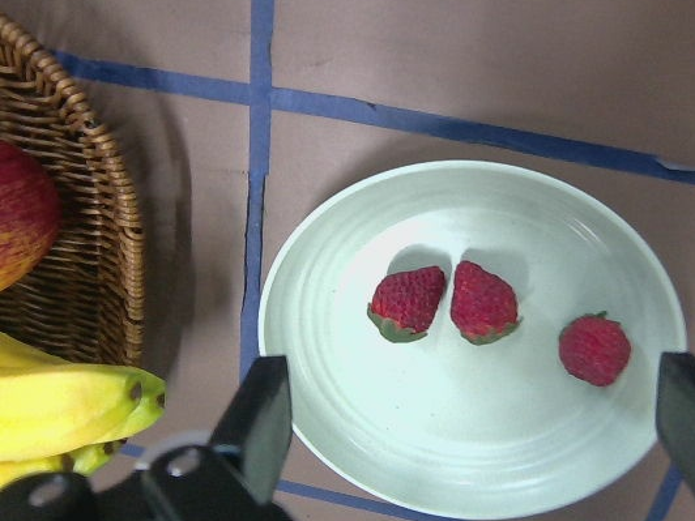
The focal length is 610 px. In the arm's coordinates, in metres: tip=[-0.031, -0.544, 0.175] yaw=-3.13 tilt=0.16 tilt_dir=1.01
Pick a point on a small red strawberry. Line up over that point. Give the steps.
Small red strawberry: pixel (408, 295)
Going straight down, the gripper lands at: (483, 215)
Gap right in the picture ≈ -0.031 m
Gap up in the picture ≈ -0.032 m
Picture right, in the arm's axes = (cos(yaw), sin(yaw)) = (cos(-3.13), sin(-3.13)) = (-1.000, -0.012)
Picture up, in the arm's axes = (-sin(yaw), cos(yaw)) = (0.012, -1.000)
Move = gap right × picture right + gap up × picture up = -0.031 × (-1.000, -0.012) + (-0.032) × (0.012, -1.000) = (0.031, 0.032) m
Goal = tip + move = (-0.031, -0.544) + (0.031, 0.032) = (0.000, -0.512) m
Length of the move = √(0.031² + 0.032²) = 0.045 m
Lined up already (within 0.02 m)? 0.045 ≥ 0.02, so no
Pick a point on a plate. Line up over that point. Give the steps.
Plate: pixel (448, 426)
Going straight down, the gripper lands at: (483, 215)
Gap right in the picture ≈ -0.017 m
Gap up in the picture ≈ -0.124 m
Picture right, in the arm's axes = (cos(yaw), sin(yaw)) = (cos(-3.13), sin(-3.13)) = (-1.000, -0.012)
Picture up, in the arm's axes = (-sin(yaw), cos(yaw)) = (0.012, -1.000)
Move = gap right × picture right + gap up × picture up = -0.017 × (-1.000, -0.012) + (-0.124) × (0.012, -1.000) = (0.016, 0.124) m
Goal = tip + move = (-0.031, -0.544) + (0.016, 0.124) = (-0.015, -0.420) m
Length of the move = √(0.016² + 0.124²) = 0.125 m
Lined up already (within 0.02 m)? 0.125 ≥ 0.02, so no
